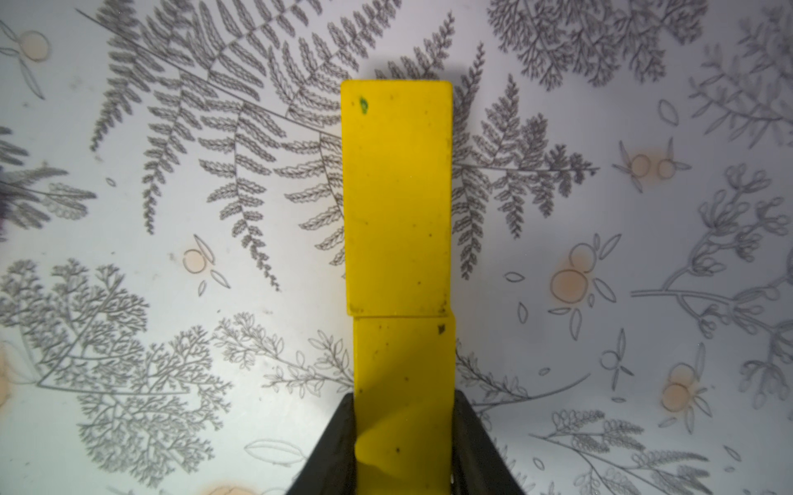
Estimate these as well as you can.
Q1. how much up/down does the arm need to go, in the gripper's frame, to face the yellow block at (403, 364) straight on
Answer in a sentence.
A1. That's 0.023 m up, gripper frame.

Q2. Guess how far the yellow block at (403, 364) is from the lens. Answer in a sentence.
A2. The yellow block at (403, 364) sits about 0.082 m away.

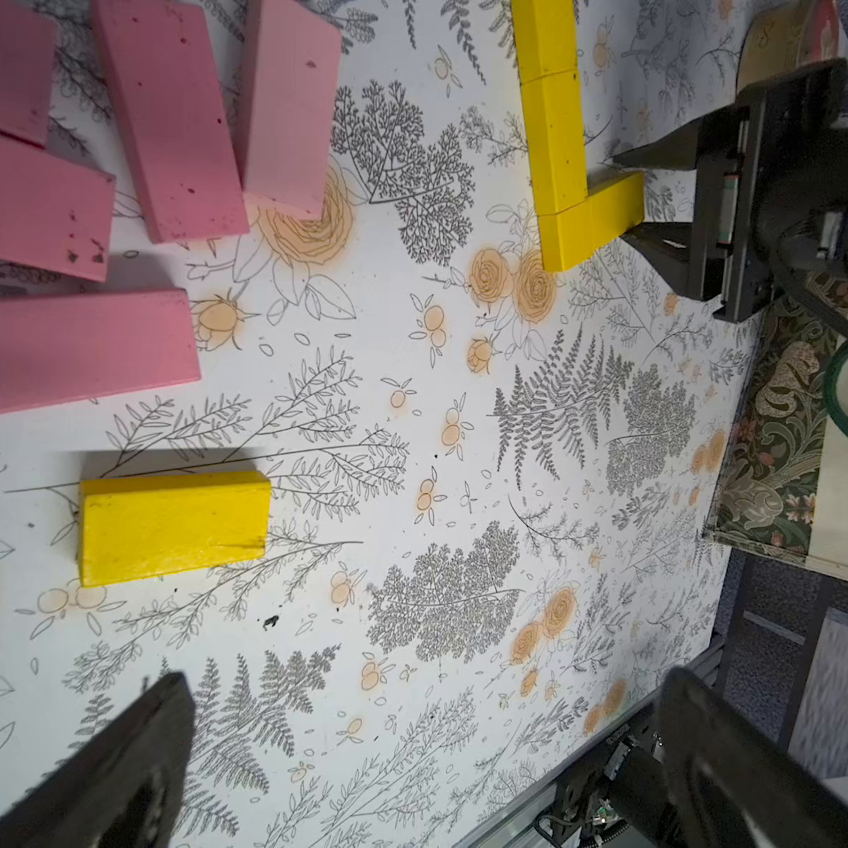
Q3. how much up/down does the arm need to go, in the gripper's frame, to face the spare blocks straight on
Answer in a sentence.
A3. That's 0.043 m up, gripper frame.

Q4. Guess how far the spare blocks is from the lens. Answer in a sentence.
A4. The spare blocks sit about 0.137 m away.

